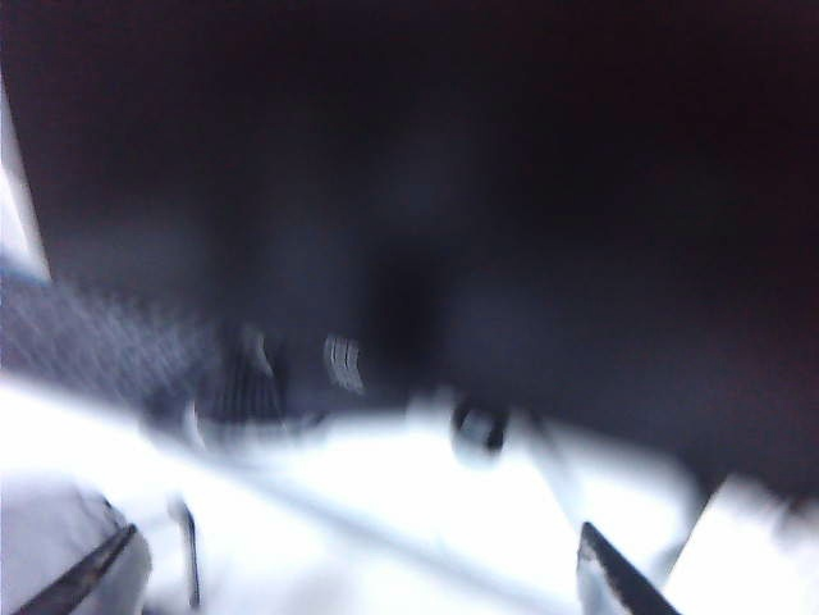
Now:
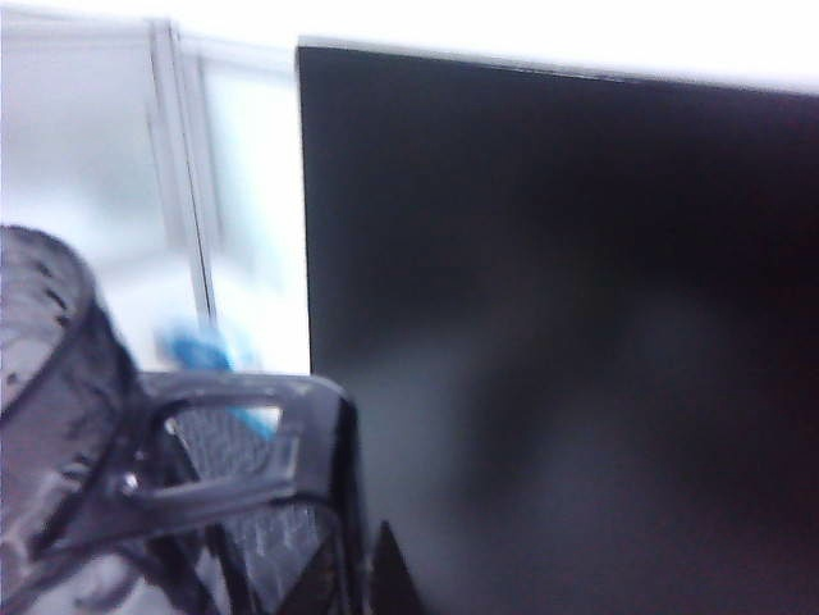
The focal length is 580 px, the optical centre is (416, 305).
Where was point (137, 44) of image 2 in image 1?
out of view
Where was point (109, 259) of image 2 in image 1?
out of view
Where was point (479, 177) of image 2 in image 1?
out of view
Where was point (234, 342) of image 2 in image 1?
out of view
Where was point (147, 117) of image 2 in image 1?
out of view
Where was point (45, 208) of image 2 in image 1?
out of view
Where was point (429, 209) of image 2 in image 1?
out of view
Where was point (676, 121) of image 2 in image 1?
out of view
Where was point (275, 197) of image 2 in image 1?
out of view
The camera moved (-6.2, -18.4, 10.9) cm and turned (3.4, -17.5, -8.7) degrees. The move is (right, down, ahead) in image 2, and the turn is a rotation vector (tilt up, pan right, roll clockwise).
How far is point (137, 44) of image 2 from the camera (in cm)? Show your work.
In image 1: out of view, so can't triangulate
Depth ≈ 67.1 cm
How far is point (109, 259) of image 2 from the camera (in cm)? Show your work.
In image 1: out of view, so can't triangulate
Depth ≈ 74.0 cm
